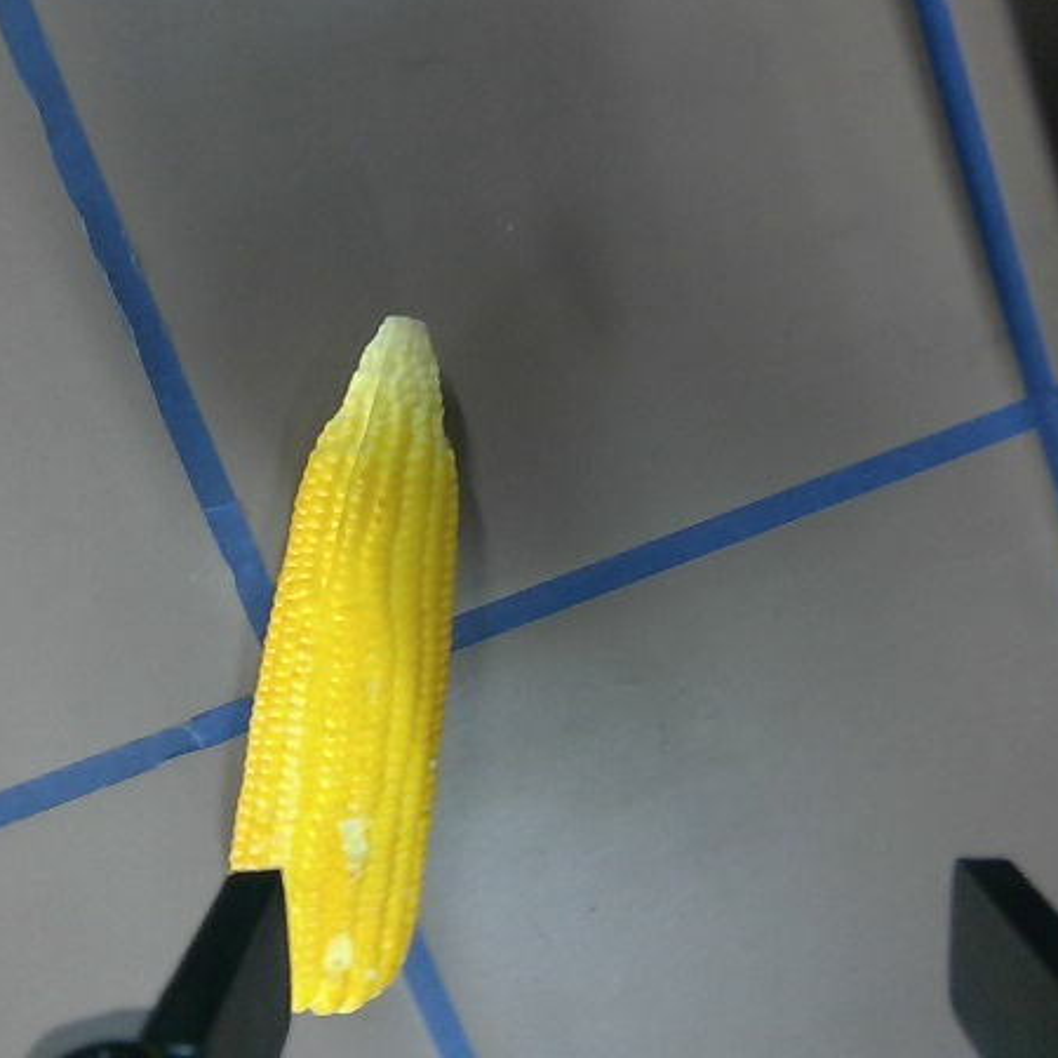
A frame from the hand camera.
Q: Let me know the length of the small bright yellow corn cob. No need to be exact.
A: Approx. 17 centimeters
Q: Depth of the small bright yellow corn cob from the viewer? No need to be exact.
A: Approx. 26 centimeters
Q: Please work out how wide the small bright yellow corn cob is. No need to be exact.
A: Approx. 4 centimeters
